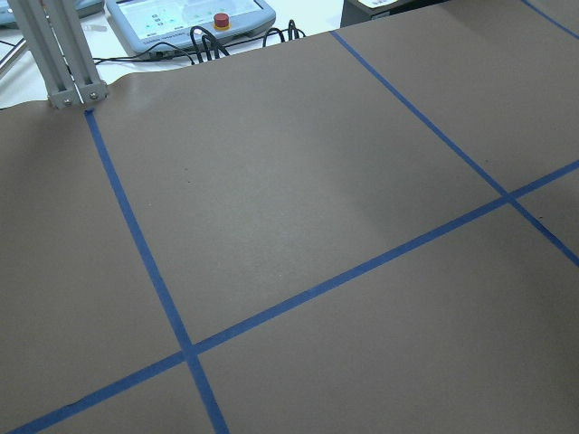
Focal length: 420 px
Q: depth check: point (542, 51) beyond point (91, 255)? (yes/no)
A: yes
